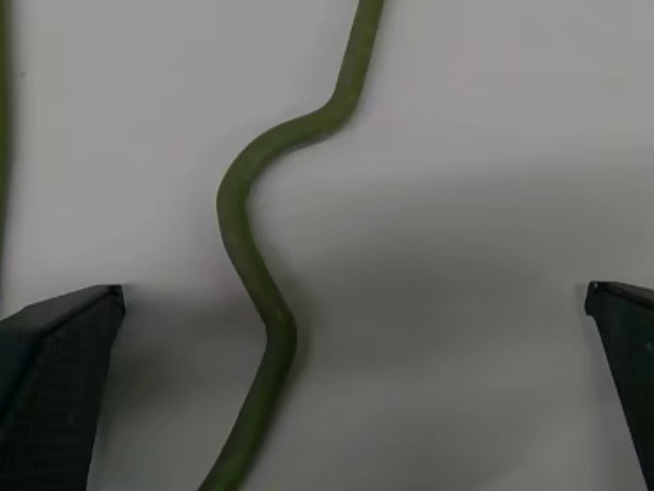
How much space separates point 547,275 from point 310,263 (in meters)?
0.04

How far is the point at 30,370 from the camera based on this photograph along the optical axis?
6.8 centimetres

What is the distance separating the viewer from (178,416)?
0.315ft

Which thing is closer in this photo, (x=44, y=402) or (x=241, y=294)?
(x=44, y=402)

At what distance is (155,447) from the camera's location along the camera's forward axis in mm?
94

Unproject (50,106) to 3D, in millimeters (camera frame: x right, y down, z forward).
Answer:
(-43, -22, 106)

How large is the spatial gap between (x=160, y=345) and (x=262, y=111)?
0.04 metres

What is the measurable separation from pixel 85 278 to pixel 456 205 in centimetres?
5.7

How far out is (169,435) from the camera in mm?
95

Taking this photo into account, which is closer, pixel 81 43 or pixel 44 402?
pixel 44 402

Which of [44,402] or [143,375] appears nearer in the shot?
[44,402]

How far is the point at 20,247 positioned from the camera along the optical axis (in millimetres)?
100

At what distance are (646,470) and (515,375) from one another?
2.1cm

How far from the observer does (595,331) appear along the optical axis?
0.353 feet

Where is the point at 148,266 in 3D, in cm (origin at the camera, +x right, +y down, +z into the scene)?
(-2.6, 0.3, 10.1)

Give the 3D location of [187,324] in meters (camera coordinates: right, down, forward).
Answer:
(-0.020, 0.011, 0.099)

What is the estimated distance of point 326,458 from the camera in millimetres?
98

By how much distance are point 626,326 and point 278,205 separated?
5.1 centimetres

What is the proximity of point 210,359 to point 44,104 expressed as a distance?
1.88 inches

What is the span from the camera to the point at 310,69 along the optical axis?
111 millimetres

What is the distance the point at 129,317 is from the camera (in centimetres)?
9.9
